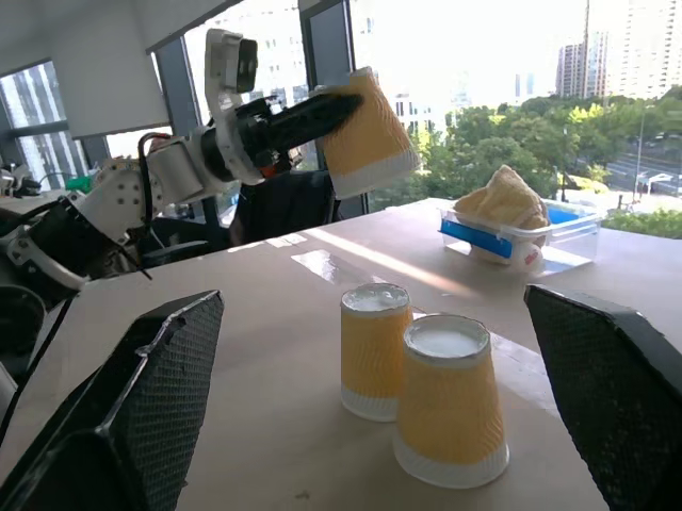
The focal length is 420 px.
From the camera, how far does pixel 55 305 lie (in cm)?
36.9

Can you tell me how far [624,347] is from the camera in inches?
2.64

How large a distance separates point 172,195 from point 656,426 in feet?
1.178

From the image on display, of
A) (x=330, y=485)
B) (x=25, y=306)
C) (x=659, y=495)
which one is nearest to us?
(x=659, y=495)

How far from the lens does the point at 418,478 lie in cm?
26.0

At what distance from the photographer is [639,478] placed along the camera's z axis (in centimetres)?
6.4

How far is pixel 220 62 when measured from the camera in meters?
0.331

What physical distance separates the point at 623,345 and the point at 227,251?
0.767 m

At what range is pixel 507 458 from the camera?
0.864 ft

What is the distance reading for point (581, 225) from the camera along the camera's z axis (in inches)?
19.82

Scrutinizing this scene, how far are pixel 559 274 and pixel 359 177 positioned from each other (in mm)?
316

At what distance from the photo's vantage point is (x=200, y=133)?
355 millimetres

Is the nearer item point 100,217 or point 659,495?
point 659,495

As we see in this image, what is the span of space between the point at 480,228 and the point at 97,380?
0.552 m

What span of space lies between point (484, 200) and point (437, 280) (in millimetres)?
125

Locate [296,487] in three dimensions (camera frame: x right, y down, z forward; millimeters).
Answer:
(-25, 147, 267)

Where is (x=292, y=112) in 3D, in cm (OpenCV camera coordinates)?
(-3.5, -11.6, 33.8)

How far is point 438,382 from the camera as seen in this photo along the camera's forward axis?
25.2cm

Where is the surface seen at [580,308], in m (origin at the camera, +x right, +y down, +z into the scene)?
(0.047, 0.010, 0.080)

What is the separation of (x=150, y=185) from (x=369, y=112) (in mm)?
190

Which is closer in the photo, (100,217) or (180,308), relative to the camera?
(180,308)

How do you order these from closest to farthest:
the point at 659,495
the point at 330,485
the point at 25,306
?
the point at 659,495
the point at 330,485
the point at 25,306

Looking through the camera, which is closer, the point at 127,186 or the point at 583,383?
the point at 583,383
